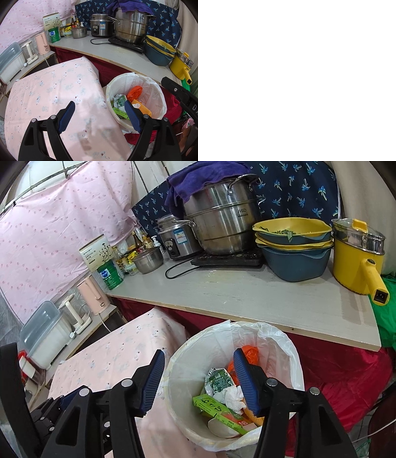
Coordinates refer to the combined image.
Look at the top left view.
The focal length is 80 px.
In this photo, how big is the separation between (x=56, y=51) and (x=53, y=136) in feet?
3.215

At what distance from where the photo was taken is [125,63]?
0.365 meters

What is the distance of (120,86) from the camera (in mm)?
357

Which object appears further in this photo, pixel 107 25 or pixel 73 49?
pixel 107 25

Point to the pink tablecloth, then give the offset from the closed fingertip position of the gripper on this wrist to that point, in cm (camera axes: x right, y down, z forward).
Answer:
[49,89], offset (-22.6, 0.7, 16.3)

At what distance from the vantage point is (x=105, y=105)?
0.240m

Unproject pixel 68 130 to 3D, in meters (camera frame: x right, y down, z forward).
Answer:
(-0.093, 0.153, 0.184)

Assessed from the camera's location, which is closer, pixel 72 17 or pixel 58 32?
pixel 58 32

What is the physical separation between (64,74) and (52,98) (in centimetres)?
14.6

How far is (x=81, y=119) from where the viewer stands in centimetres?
21.1

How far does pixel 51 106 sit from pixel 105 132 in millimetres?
215

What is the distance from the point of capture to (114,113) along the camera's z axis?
0.208 meters

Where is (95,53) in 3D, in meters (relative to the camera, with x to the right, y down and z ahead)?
(-0.020, -0.161, 0.436)

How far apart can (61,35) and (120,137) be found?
3.920 ft

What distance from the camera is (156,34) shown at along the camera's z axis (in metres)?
0.512

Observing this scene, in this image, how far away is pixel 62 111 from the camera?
0.081 meters

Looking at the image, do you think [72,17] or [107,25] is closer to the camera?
[107,25]

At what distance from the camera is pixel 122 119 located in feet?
0.943
